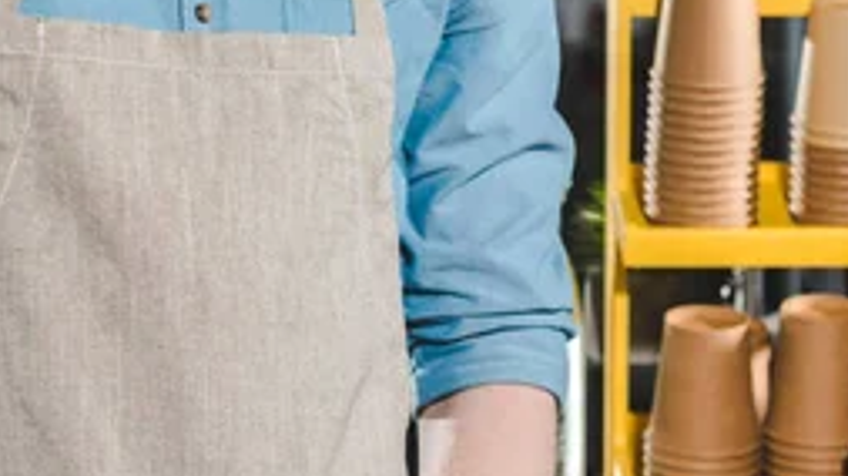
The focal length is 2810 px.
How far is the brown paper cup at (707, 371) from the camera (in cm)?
218.6
